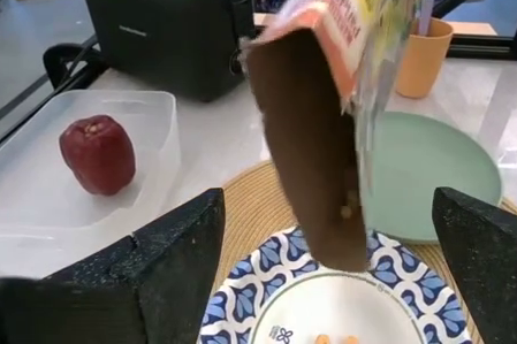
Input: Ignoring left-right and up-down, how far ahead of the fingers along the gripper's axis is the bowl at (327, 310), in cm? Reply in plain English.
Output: The approach-axis offset between the TCP and the bowl at (327, 310) is 13.8 cm.
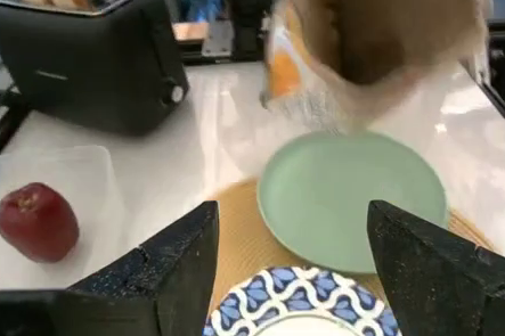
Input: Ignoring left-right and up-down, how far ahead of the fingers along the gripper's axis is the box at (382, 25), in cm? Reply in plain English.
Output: The approach-axis offset between the TCP and the box at (382, 25) is 1.6 cm.
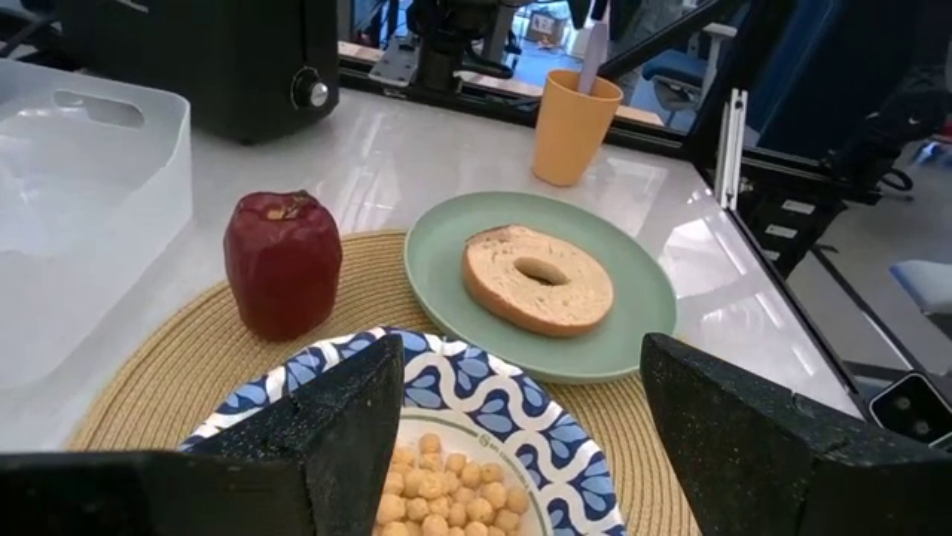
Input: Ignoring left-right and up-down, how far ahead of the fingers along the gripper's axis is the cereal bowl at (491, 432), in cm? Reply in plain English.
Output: The approach-axis offset between the TCP and the cereal bowl at (491, 432) is 10.5 cm.
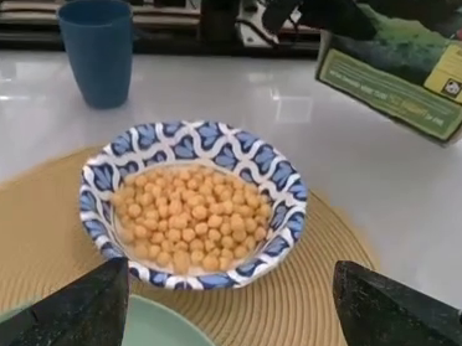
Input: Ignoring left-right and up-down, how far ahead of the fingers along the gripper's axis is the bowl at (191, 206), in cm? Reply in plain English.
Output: The approach-axis offset between the TCP and the bowl at (191, 206) is 22.1 cm.
